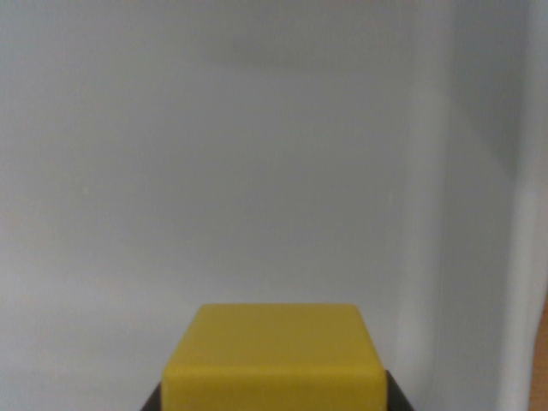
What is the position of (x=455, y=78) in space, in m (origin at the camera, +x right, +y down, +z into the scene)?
(0.125, -0.094, 0.372)

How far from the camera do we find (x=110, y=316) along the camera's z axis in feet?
1.361

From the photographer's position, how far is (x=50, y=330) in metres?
0.419

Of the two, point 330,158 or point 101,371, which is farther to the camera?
point 101,371

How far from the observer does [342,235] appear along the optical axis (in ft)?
1.304

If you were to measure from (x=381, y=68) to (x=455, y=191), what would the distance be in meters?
0.104

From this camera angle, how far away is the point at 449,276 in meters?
0.390

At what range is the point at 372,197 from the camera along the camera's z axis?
15.43 inches

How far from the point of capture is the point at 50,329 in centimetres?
41.9

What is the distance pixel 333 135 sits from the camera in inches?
15.22

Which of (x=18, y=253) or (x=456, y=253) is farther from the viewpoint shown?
(x=18, y=253)

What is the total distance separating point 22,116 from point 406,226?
0.983 ft

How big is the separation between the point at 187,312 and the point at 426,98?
243 millimetres

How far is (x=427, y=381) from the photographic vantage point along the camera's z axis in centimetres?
39.9

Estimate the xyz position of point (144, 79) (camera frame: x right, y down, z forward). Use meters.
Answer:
(-0.098, -0.097, 0.388)

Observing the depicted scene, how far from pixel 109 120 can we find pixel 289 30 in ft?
0.489

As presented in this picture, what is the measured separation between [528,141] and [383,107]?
5.51 inches

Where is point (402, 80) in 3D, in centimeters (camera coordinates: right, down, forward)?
(8.9, -9.4, 37.7)

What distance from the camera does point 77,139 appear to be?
0.397 m

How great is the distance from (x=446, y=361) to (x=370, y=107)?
19.9 centimetres

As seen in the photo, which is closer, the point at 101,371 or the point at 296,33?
the point at 296,33
